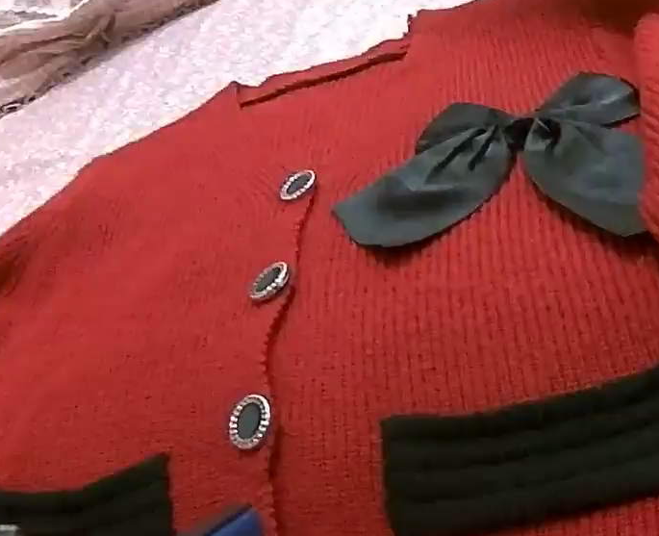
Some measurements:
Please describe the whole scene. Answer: A red knitted cardigan is laid out on a pale pink and white surface, with dark buttons in silvery rims, a dark fabric bow and black bands on its front. Some brownish, crumpled fabric lies in the top left corner. A small part of something blue pokes in at the bottom edge.
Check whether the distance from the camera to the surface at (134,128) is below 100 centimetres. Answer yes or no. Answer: Yes
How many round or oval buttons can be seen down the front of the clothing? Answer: There are three buttons visible.
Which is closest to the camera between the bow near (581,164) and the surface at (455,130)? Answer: The bow near (581,164)
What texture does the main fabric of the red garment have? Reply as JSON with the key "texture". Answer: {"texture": "ribbed knit"}
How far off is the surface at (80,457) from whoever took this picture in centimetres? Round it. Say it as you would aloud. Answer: Twenty-nine centimetres
